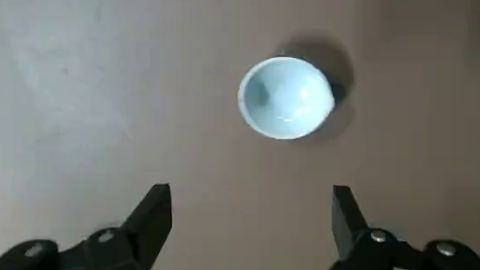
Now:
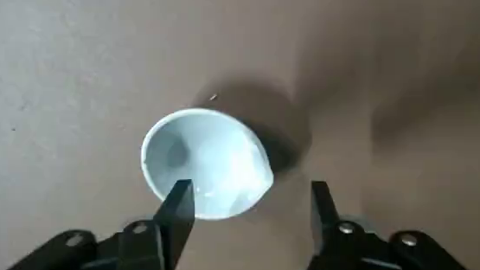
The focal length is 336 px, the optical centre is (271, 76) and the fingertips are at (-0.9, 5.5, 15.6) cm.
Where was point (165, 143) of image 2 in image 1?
[258, 83]
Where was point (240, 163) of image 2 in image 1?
[313, 94]
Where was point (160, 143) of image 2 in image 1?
[255, 83]
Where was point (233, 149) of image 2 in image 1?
[308, 84]
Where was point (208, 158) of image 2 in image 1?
[289, 93]
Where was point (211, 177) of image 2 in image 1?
[291, 107]
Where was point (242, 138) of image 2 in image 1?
[314, 75]
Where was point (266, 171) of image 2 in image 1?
[330, 100]
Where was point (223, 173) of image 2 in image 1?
[300, 103]
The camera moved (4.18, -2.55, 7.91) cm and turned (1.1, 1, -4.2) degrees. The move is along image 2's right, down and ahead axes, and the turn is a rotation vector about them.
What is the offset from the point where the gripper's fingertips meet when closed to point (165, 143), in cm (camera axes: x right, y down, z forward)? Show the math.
Match in image 1: (258, 83)
Lens distortion: small
Corrected for the turn = (258, 83) rotated by (-1.1, -1, 4.2) degrees = (251, 88)
Parallax in x = 251 - 165 = 86 px
Pixels from centre = 251 - 271 = -20 px
Depth = (focal length × move right - pixels from centre × move ahead) / parallax = (336 × 4.18 - (-20) × 7.91) / 86 = (1404.48 - (-158.2)) / 86 = 1562.68 / 86 = 18.2 cm
Right of the camera = (x - centre x) × depth / focal length = (165 - 271) × 18.2 / 336 = -5.7 cm
Down from the camera = (y - centre y) × depth / focal length = (143 - 76) × 18.2 / 336 = 3.6 cm
Offset = (right, down, depth) - fingertips = (-5.7, 3.6, 18.2) - (-0.9, 5.5, 15.6) = (-4.8, -1.9, 2.6) cm
Would closing now pinch that exact spot? no
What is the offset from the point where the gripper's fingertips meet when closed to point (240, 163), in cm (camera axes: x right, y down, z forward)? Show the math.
Match in image 1: (313, 94)
Lens distortion: small
Corrected for the turn = (313, 94) rotated by (-1.1, -1, 4.2) degrees = (305, 103)
Parallax in x = 305 - 240 = 65 px
Pixels from centre = 305 - 271 = 34 px
Depth = (focal length × move right - pixels from centre × move ahead) / parallax = (336 × 4.18 - 34 × 7.91) / 65 = (1404.48 - 268.94) / 65 = 1135.54 / 65 = 17.5 cm
Right of the camera = (x - centre x) × depth / focal length = (240 - 271) × 17.5 / 336 = -1.6 cm
Down from the camera = (y - centre y) × depth / focal length = (163 - 76) × 17.5 / 336 = 4.5 cm
Offset = (right, down, depth) - fingertips = (-1.6, 4.5, 17.5) - (-0.9, 5.5, 15.6) = (-0.7, -1.0, 1.9) cm
Would closing now pinch that exact spot? no
